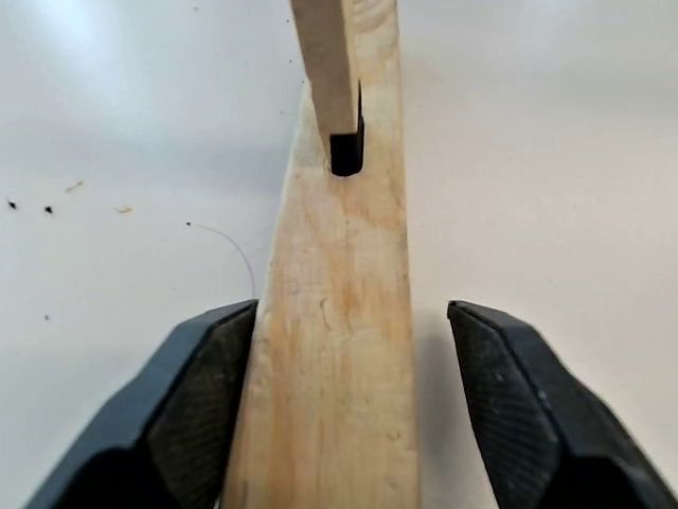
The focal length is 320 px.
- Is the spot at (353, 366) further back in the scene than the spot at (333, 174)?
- no
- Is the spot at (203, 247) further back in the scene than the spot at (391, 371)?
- yes
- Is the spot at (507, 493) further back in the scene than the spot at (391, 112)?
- no
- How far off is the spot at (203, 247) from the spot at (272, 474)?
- 3.3 inches
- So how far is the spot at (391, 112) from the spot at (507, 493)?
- 4.5 inches
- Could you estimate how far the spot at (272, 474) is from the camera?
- 2.6 inches
